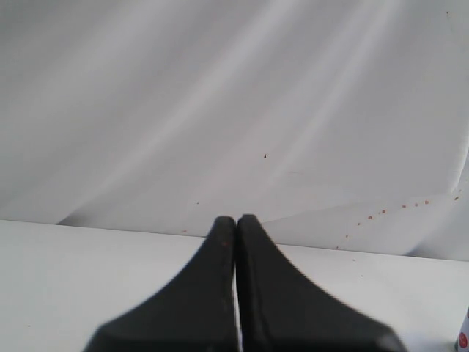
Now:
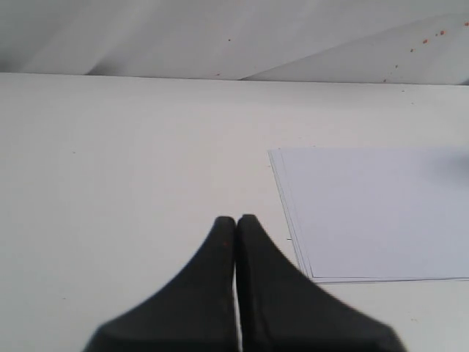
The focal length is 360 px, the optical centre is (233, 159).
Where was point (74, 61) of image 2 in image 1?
[48, 210]
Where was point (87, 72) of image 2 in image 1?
[58, 222]
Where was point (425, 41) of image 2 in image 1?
[370, 217]
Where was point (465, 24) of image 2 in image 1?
[403, 206]
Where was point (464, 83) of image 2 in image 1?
[406, 254]
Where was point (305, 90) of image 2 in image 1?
hidden
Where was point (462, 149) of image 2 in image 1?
[405, 335]
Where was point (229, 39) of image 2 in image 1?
[199, 202]
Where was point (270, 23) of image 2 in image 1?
[235, 192]
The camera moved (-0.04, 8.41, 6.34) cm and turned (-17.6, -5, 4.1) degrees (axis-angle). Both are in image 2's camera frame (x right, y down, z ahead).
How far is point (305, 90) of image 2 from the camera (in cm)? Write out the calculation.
In image 1: hidden, so can't triangulate
Depth by eye ≈ 66.5 cm
